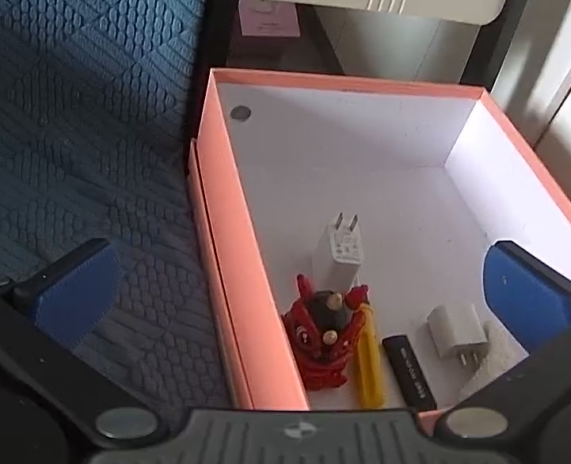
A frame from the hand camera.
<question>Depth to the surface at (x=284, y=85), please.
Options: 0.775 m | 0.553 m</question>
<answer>0.553 m</answer>
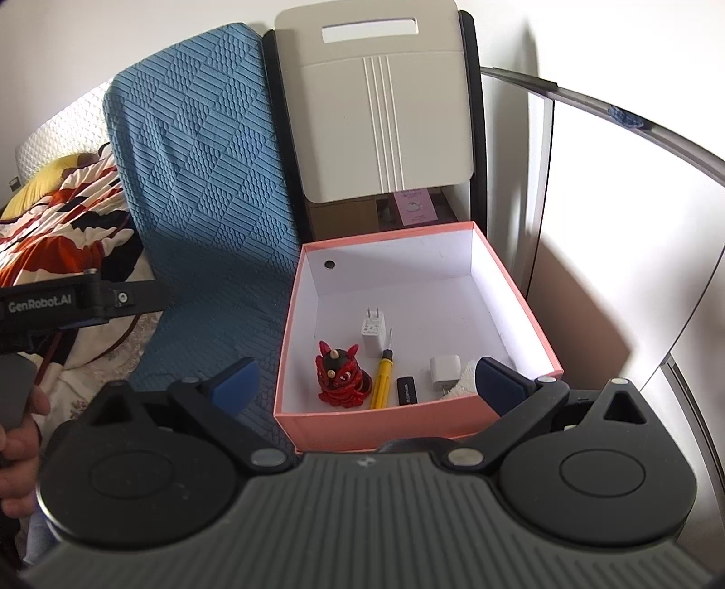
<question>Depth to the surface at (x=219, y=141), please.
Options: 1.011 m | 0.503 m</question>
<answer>0.503 m</answer>
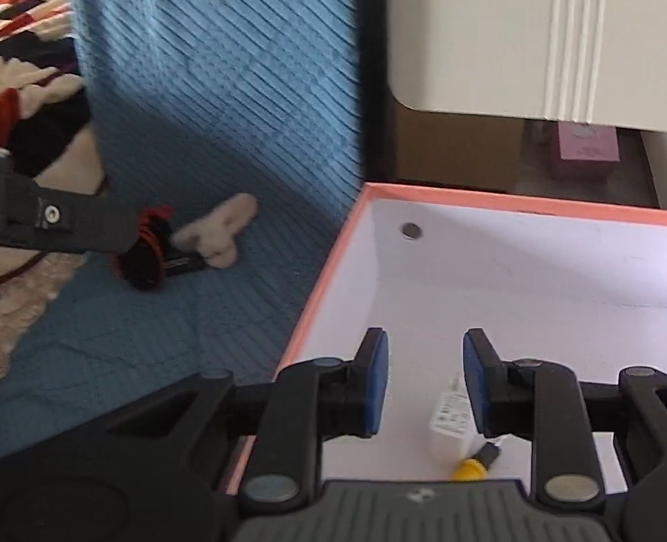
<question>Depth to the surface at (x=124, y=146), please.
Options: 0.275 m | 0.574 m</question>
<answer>0.574 m</answer>
